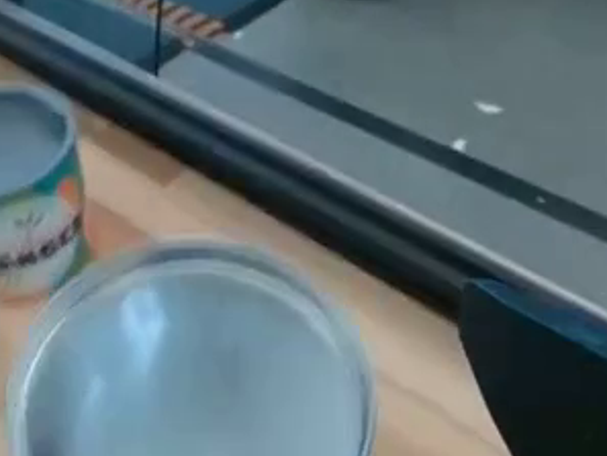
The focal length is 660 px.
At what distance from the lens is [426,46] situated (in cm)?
195.3

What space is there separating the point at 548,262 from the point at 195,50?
42.00 inches

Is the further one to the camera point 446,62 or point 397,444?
point 446,62

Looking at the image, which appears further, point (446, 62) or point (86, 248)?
point (446, 62)

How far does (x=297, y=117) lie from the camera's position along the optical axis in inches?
66.50

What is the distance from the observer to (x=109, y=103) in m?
0.314

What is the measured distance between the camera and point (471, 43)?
77.72 inches

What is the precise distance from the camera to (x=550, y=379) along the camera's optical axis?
0.094 m

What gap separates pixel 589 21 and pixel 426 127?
75.3 cm

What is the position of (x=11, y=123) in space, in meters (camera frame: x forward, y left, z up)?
(0.233, 0.109, 0.039)

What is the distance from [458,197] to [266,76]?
610 mm

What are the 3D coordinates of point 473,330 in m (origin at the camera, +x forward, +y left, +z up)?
(0.112, -0.026, -0.016)

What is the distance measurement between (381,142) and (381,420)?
1.450 metres

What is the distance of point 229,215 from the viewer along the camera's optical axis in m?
0.284

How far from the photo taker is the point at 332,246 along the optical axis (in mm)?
277

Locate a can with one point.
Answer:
[197,395]

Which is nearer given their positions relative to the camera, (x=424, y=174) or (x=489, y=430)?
(x=489, y=430)

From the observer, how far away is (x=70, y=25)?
1.904m
